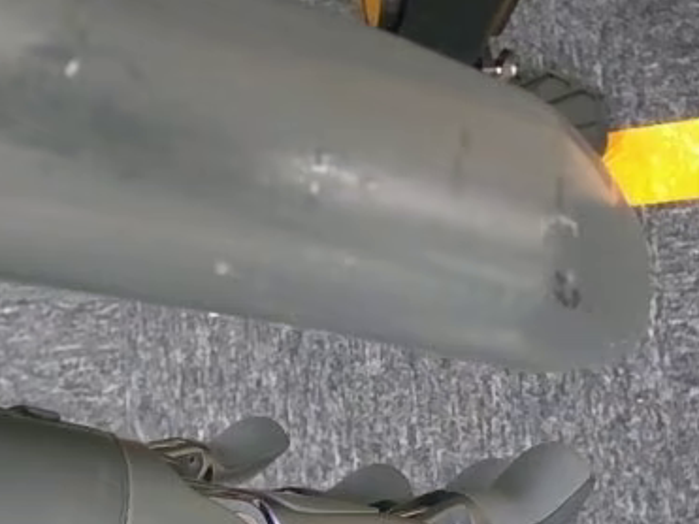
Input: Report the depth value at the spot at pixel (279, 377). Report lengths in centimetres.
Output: About 74.2 cm
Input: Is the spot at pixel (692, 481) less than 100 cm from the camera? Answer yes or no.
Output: Yes
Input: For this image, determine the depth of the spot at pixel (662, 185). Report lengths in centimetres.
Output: About 63.5 cm
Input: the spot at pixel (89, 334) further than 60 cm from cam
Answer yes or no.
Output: Yes
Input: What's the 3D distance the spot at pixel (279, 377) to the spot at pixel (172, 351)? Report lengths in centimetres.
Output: About 12.0 cm
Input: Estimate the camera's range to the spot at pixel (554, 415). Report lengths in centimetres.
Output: About 64.3 cm
